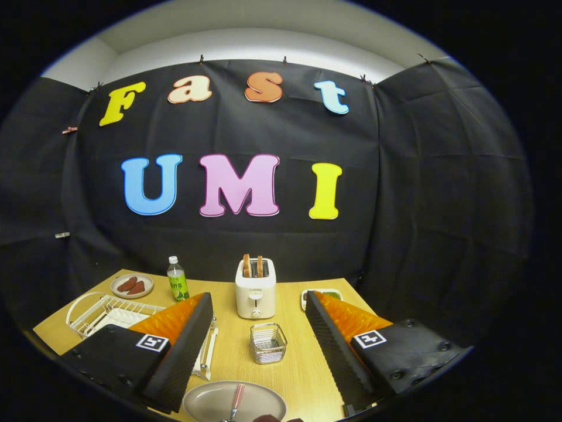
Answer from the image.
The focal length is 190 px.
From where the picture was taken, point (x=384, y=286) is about 86.9 cm away.
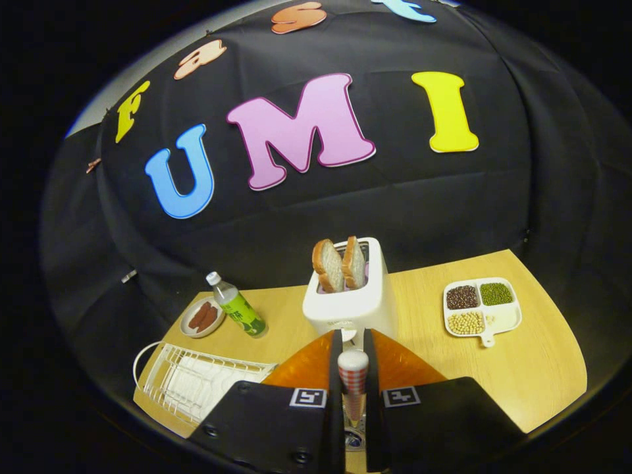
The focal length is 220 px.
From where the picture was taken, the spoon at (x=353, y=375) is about 7.3 cm away.
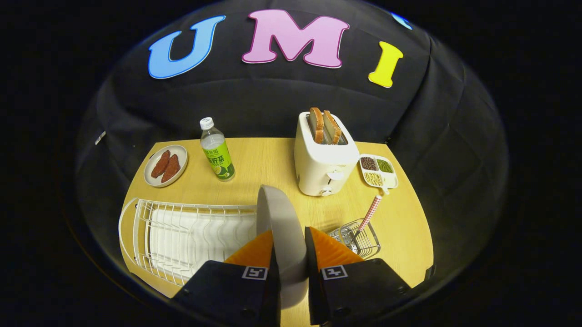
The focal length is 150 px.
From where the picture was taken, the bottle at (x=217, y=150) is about 30.3 cm away.
